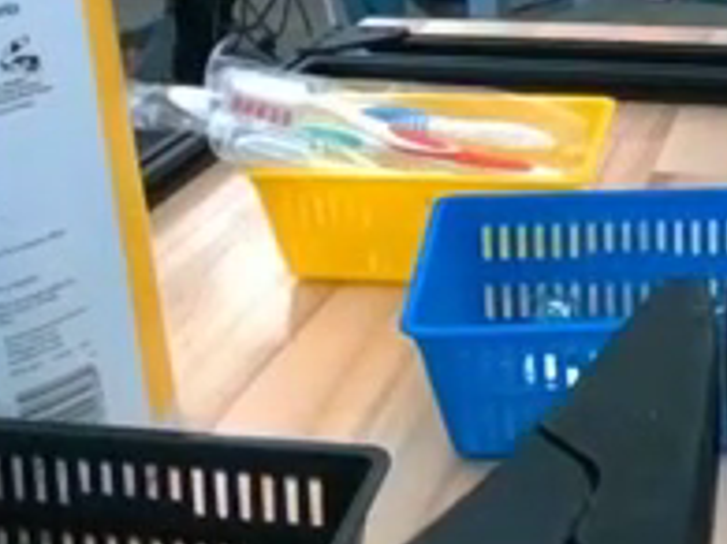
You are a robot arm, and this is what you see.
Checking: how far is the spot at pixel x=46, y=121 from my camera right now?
36.9 cm
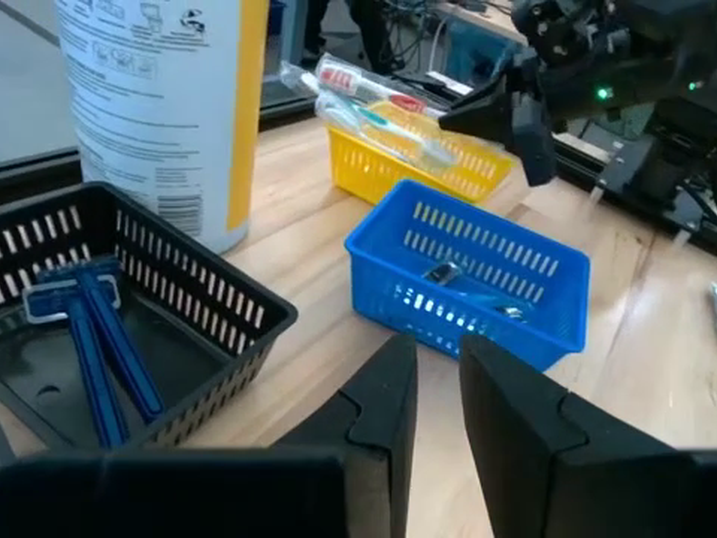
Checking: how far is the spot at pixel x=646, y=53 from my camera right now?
31.0 cm
